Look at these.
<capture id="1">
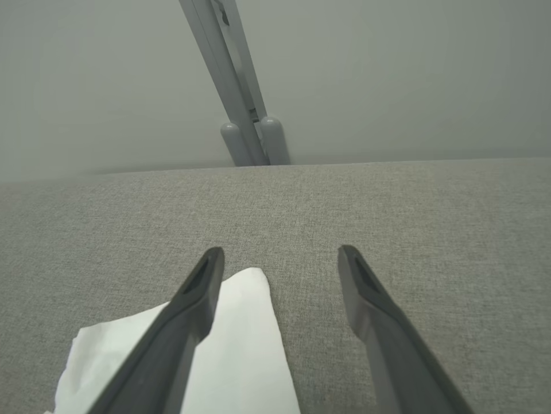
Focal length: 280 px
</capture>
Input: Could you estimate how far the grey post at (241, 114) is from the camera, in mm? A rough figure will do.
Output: Maybe 513 mm.
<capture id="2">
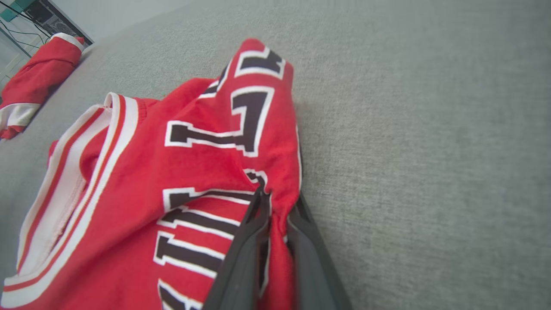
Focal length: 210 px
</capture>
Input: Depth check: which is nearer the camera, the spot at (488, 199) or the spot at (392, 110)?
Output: The spot at (488, 199) is nearer the lens.
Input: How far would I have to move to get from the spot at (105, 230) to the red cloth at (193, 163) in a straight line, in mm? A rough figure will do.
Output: Around 54 mm.
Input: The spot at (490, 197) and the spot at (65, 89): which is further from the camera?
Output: The spot at (65, 89) is the more distant one.
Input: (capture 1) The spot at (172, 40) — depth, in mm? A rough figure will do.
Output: Looks like 427 mm.
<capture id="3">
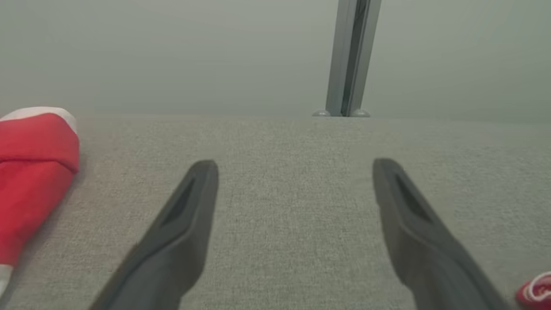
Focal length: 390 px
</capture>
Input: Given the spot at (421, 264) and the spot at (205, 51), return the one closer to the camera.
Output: The spot at (421, 264) is closer.
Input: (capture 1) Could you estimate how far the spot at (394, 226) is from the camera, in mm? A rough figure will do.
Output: It's about 181 mm away.
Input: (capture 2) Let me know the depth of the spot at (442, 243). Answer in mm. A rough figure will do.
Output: About 76 mm.
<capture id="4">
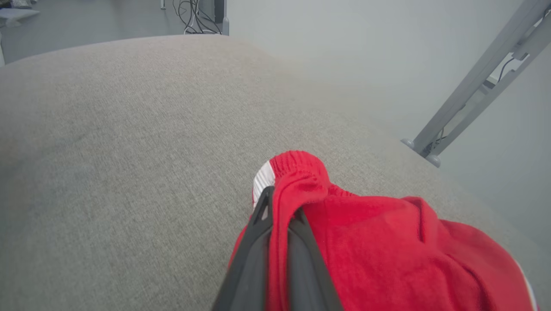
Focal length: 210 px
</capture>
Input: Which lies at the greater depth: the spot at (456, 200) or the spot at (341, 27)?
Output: The spot at (341, 27) sits farther back.
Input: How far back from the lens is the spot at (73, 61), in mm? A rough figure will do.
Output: Around 307 mm.
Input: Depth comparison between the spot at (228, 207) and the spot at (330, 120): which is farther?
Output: The more distant is the spot at (330, 120).
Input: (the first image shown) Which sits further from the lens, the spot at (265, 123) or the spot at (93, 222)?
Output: That's the spot at (265, 123).
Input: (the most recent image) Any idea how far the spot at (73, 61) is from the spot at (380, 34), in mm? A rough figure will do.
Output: roughly 626 mm
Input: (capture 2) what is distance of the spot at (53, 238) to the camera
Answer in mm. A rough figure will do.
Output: The spot at (53, 238) sits about 132 mm away.
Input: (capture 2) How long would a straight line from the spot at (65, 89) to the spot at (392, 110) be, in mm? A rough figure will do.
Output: Around 427 mm, point to point.
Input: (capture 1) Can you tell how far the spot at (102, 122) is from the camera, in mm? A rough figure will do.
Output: 585 mm or so.
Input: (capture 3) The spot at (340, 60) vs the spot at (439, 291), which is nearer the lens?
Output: The spot at (439, 291) is the nearer one.
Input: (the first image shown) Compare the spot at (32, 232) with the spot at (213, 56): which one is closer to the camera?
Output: The spot at (32, 232) is the nearer one.
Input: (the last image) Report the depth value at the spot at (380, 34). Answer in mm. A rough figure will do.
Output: Roughly 515 mm from the viewpoint.
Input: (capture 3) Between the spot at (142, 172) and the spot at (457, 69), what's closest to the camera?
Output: the spot at (142, 172)
